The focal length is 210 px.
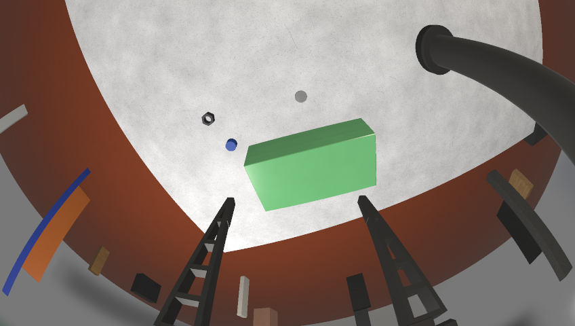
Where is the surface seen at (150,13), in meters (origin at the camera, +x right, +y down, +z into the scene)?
(-0.217, -0.236, 0.215)

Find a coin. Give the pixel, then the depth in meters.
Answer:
(300, 96), 0.310 meters

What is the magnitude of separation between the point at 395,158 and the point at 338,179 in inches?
6.17

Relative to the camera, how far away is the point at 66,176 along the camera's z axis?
1.149 metres

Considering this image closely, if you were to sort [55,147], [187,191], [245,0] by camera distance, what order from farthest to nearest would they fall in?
[55,147], [187,191], [245,0]

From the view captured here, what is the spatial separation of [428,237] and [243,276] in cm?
201.8

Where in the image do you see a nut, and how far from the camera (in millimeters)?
(206, 121), 323 millimeters

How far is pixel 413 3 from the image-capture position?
21.8 centimetres

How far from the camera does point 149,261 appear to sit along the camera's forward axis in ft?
6.006

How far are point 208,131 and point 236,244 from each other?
328 mm

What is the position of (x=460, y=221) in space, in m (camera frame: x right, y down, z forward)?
(1.927, 0.655, 1.668)

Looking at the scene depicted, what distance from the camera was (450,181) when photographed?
4.307 feet

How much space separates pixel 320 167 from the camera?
0.310 meters

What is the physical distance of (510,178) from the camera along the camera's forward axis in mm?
1365

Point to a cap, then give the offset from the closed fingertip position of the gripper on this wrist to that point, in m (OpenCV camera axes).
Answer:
[231, 145], offset (-0.103, -0.061, 0.178)

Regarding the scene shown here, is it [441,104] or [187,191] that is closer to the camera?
[441,104]

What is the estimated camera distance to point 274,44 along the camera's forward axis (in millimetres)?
266

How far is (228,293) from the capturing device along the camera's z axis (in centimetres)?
223.2

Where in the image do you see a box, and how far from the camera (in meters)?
(313, 164), 0.306 meters

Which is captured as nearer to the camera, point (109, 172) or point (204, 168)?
point (204, 168)

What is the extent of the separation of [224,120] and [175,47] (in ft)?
0.492
